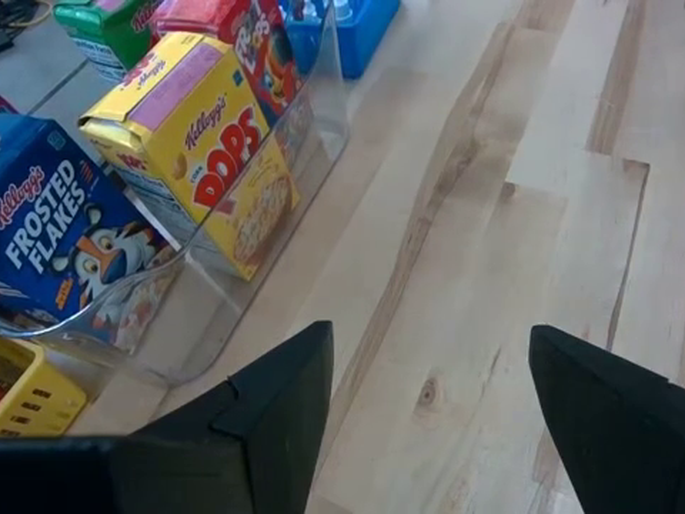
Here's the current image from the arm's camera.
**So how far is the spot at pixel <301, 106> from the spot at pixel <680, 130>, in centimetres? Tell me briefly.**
Close to 26.2 centimeters.

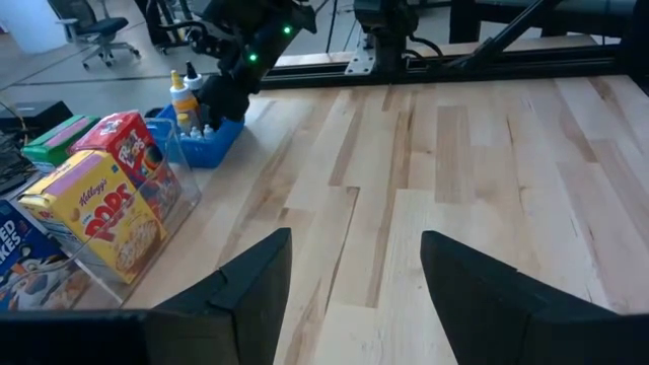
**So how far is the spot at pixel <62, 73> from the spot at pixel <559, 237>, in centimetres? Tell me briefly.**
Close to 517.8 centimeters.

